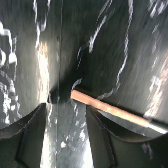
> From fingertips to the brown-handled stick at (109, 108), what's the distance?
45 millimetres
